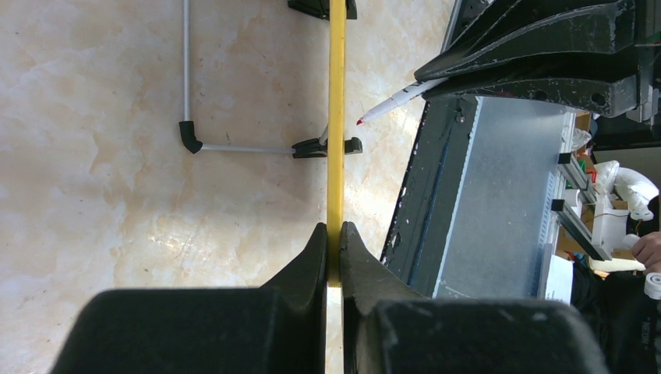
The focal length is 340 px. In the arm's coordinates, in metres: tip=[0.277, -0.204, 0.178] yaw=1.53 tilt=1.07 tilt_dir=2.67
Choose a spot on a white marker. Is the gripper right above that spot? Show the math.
White marker: at (416, 89)
Going straight down, the gripper lands at: (213, 218)
Gap right in the picture ≈ 0.102 m
Gap up in the picture ≈ 0.096 m
Picture right, in the arm's axes = (cos(yaw), sin(yaw)) = (cos(1.53), sin(1.53)) = (0.041, 0.999)
Picture up, in the arm's axes = (-sin(yaw), cos(yaw)) = (-0.999, 0.041)
Move = gap right × picture right + gap up × picture up = 0.102 × (0.041, 0.999) + 0.096 × (-0.999, 0.041) = (-0.092, 0.106) m
New position = tip + move = (0.277, -0.204) + (-0.092, 0.106) = (0.185, -0.098) m
Distance to move = √((-0.092)² + 0.106²) = 0.140 m
Lined up (within 0.02 m)? 0.140 ≥ 0.02, so no
